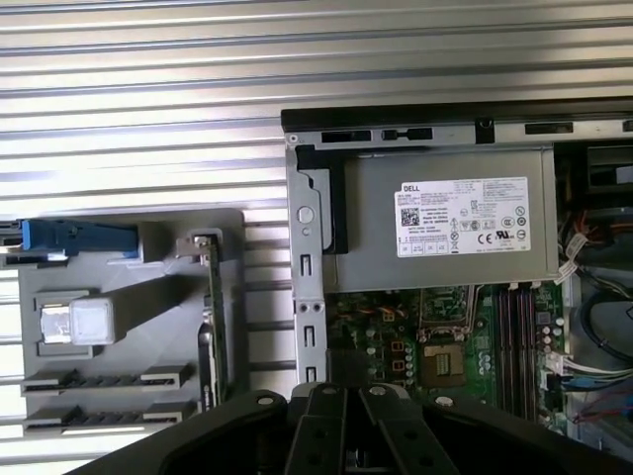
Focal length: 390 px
**Question:** From the camera, how far is the point at 448,372?
**Answer:** The estimated depth of the point at 448,372 from the camera is 14.6 inches.

**Question:** the depth at the point at 468,79?
**Answer:** The depth at the point at 468,79 is 14.7 inches.

**Question:** Give me the range from the camera to the point at 476,159.
**Answer:** The camera is separated from the point at 476,159 by 8.8 inches.

**Question:** How far is the point at 129,93 from the point at 468,79?
**Answer:** The straight-line distance between the point at 129,93 and the point at 468,79 is 12.9 inches.

**Question:** Could you check if the point at 610,246 is closer to the camera than 20 inches? Write 1 for yes and 0 for no.
**Answer:** 1

**Question:** I'd like to know the distance between the point at 610,246 and the point at 448,372.
**Answer:** The distance from the point at 610,246 to the point at 448,372 is 7.4 inches.

**Question:** how far away is the point at 508,158 from the camera in this shot
**Answer:** The point at 508,158 has a depth from the camera of 8.8 inches.

**Question:** Checking: how far is the point at 129,93 from my camera right now?
**Answer:** The camera's distance to the point at 129,93 comes out to 14.8 inches.

